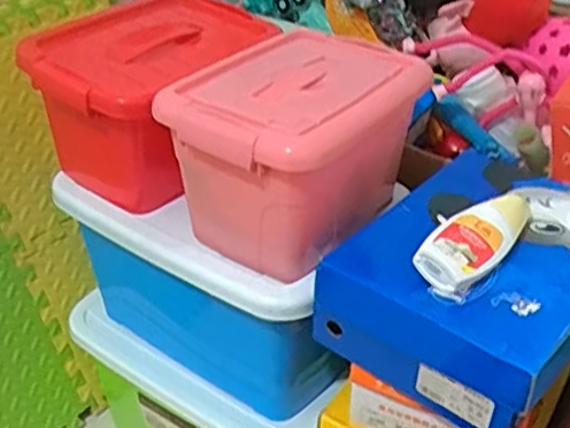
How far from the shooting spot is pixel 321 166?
0.610 m

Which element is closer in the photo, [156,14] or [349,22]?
[156,14]

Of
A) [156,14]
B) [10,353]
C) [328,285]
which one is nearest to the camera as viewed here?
[328,285]

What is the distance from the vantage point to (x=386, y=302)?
624 mm

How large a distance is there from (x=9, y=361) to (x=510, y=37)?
838 mm

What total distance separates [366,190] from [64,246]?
0.503 meters

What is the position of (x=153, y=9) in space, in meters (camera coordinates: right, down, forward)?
(-0.159, -0.247, 0.843)

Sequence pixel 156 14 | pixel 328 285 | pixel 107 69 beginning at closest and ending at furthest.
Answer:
pixel 328 285
pixel 107 69
pixel 156 14

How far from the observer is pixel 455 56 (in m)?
0.944

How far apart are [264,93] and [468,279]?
10.12 inches

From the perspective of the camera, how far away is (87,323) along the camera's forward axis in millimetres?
969

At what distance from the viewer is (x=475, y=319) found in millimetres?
575

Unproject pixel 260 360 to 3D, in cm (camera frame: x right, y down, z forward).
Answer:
(-3.0, 17.9, 85.2)

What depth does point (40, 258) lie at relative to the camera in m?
1.019

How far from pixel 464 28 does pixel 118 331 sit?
62.9cm

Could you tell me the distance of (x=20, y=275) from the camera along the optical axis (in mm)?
1003

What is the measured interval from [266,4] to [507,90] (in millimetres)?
448

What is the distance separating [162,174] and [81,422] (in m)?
0.520

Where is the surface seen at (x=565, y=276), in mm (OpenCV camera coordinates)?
(253, 56, 623)

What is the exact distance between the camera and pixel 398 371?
2.090ft

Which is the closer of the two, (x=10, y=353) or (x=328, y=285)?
(x=328, y=285)

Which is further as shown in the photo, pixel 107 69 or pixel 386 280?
pixel 107 69

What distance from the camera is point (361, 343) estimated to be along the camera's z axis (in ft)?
2.145
